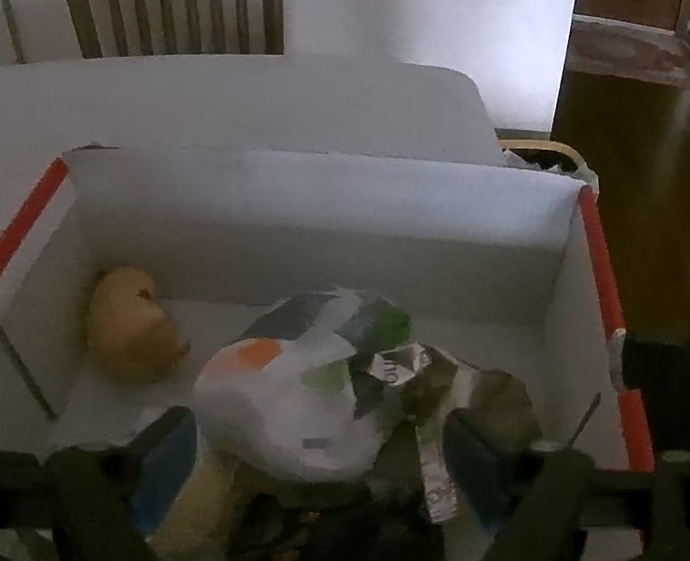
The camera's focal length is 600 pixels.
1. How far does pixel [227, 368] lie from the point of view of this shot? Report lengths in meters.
It's about 0.250 meters away.
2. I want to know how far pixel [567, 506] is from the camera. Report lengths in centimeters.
I'd say 7.6 centimeters.
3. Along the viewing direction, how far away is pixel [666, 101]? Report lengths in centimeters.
Around 213.5 centimeters.
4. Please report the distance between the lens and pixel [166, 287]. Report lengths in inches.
Maybe 14.0 inches.
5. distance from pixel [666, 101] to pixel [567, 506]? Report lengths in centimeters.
About 253.9 centimeters.
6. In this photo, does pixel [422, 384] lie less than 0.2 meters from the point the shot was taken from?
No
